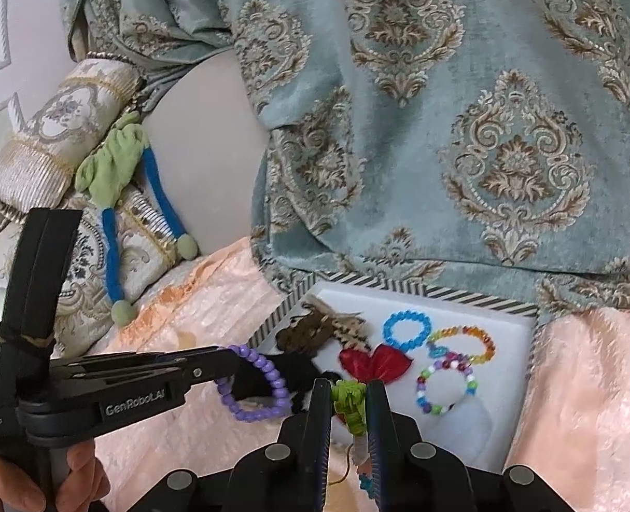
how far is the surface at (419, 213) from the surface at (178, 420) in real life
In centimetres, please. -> About 44.0cm.
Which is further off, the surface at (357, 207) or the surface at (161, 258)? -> The surface at (161, 258).
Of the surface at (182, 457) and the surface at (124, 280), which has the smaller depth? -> The surface at (182, 457).
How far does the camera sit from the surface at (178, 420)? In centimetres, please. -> About 34.7cm.
